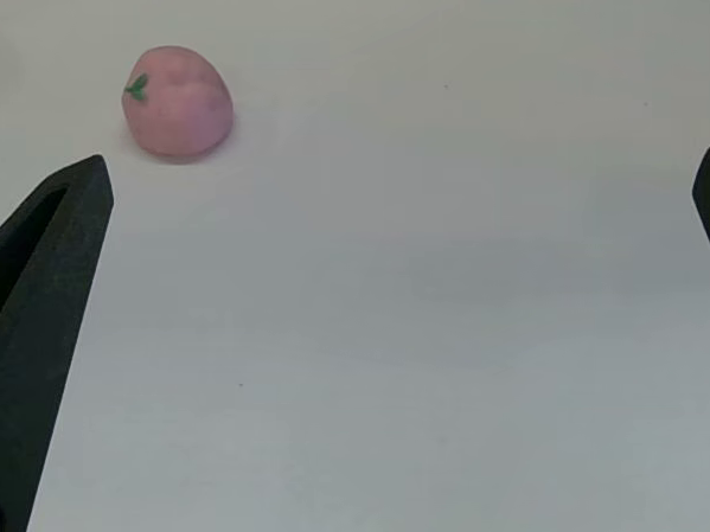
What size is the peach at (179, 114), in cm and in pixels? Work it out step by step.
True span ≈ 6.6 cm
Edges: (162, 46), (191, 161)
Span in the image = √((191 − 162)² + (161 − 46)²) = 119 px
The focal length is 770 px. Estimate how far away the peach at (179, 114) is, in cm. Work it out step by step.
Depth = focal length × true span ÷ span in the image = 770 × 6.6 ÷ 119 = 42.7 cm
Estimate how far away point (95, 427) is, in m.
0.293
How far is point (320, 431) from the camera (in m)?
0.290
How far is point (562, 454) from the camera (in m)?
0.280
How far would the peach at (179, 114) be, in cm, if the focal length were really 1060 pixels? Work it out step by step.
Depth = focal length × true span ÷ span in the image = 1060 × 6.6 ÷ 119 = 58.8 cm
